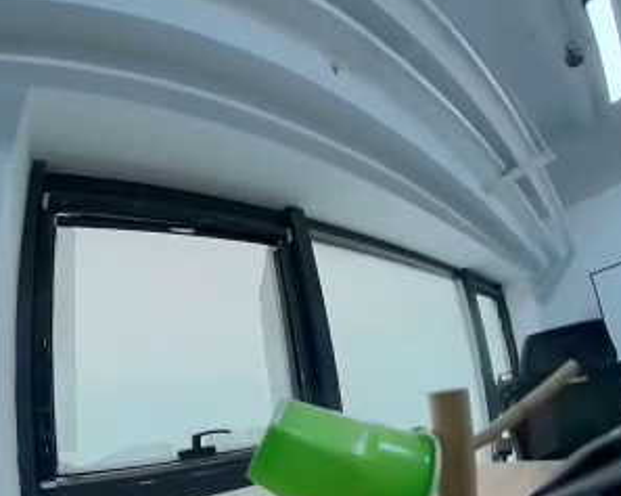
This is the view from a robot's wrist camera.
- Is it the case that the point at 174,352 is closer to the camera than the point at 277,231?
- yes
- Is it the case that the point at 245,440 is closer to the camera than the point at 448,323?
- yes
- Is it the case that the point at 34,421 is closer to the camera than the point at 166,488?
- yes
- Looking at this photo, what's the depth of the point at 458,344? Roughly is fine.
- 199 centimeters
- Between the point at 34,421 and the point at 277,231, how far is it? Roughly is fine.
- 97 centimeters
